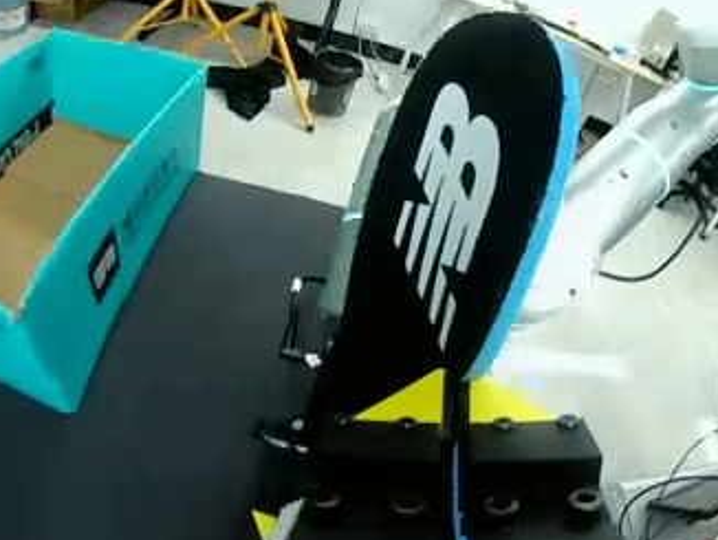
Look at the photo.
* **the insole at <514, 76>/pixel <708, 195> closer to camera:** insole at <514, 76>
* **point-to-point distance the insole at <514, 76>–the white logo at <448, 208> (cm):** 4.0
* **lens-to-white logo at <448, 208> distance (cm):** 12.4
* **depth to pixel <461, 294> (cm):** 11.5
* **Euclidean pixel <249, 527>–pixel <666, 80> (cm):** 304.0
